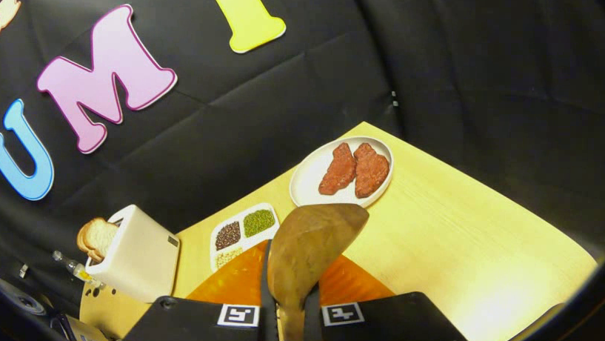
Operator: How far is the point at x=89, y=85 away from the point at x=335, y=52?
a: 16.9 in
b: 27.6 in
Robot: b: 27.6 in
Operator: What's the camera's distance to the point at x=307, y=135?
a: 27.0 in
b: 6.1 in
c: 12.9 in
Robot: a: 27.0 in
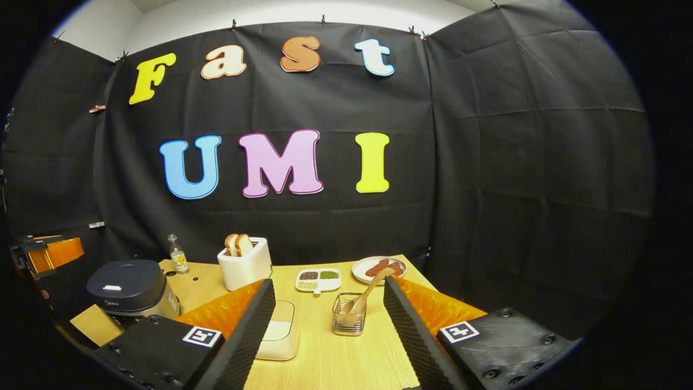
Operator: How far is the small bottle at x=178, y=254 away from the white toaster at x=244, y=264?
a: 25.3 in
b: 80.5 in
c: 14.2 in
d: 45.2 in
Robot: c: 14.2 in
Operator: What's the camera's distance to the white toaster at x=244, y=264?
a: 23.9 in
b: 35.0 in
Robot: a: 23.9 in
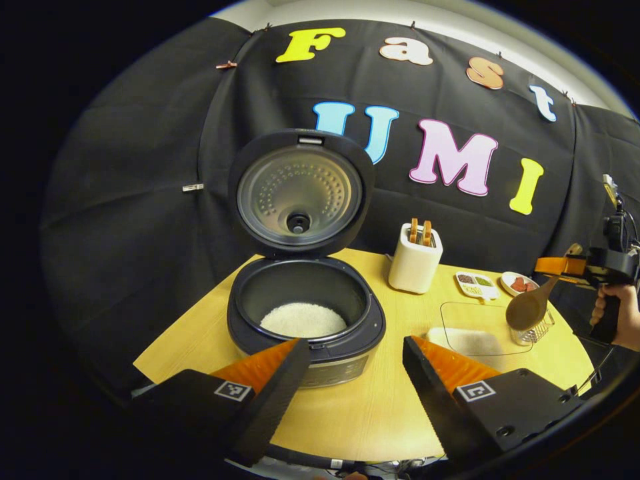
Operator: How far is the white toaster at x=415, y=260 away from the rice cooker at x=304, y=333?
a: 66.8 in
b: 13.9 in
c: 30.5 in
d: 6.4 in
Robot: b: 13.9 in
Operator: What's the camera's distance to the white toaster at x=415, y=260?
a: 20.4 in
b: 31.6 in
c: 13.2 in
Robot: a: 20.4 in
